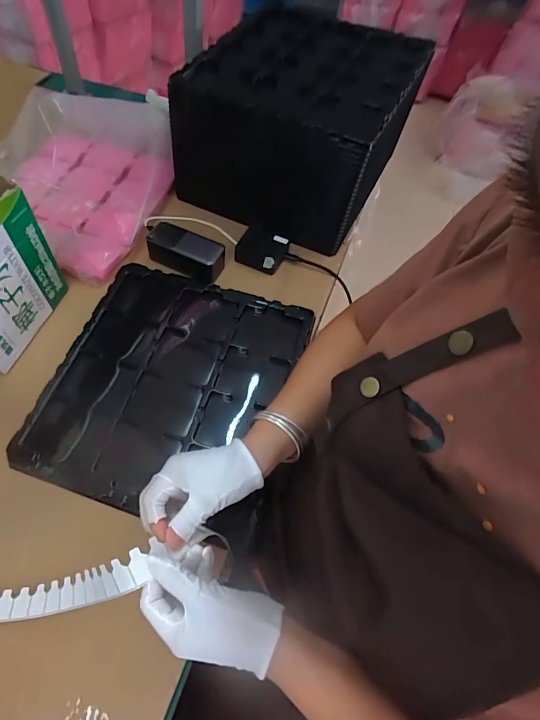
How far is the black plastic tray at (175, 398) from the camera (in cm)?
59.2
